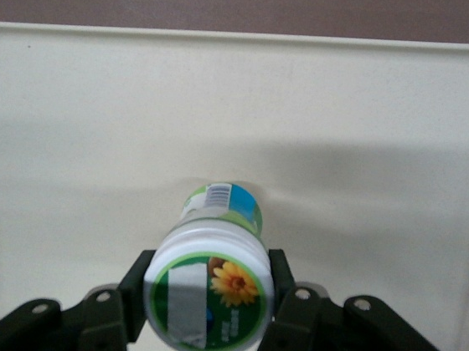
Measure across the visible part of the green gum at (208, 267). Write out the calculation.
True size: about 4.9 cm
Edge pixels: (147, 267), (270, 267)
Apparent size = 270 - 147 = 123 px
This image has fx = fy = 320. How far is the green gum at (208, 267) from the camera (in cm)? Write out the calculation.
Depth = focal length * true size / apparent size = 320 * 4.9 / 123 = 12.7 cm
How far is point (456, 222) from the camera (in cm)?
22.0
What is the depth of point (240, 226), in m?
0.142
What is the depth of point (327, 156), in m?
0.221
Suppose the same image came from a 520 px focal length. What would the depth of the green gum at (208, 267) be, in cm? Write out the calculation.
Depth = focal length * true size / apparent size = 520 * 4.9 / 123 = 20.7 cm
